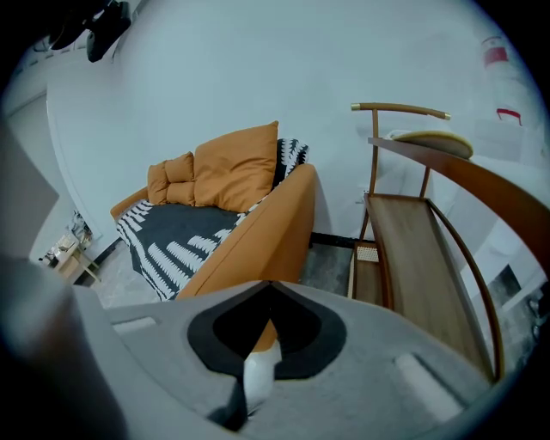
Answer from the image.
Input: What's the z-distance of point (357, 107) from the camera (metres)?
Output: 0.315 metres.
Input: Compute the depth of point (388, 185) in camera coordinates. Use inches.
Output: 18.7 inches.
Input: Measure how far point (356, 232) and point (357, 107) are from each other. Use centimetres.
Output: 61.4 centimetres.
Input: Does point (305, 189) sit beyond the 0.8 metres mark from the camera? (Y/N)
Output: N.
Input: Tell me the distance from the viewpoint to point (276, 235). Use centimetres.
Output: 21.4 centimetres.
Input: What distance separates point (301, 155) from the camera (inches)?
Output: 22.0 inches.
